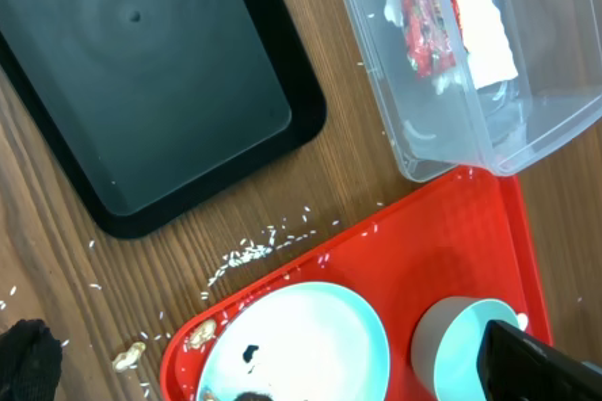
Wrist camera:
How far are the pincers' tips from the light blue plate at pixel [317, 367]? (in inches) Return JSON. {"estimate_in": 12.9}
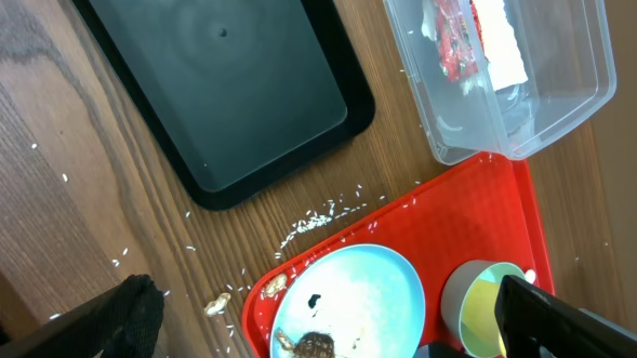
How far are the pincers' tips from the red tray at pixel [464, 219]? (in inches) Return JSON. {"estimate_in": 15.5}
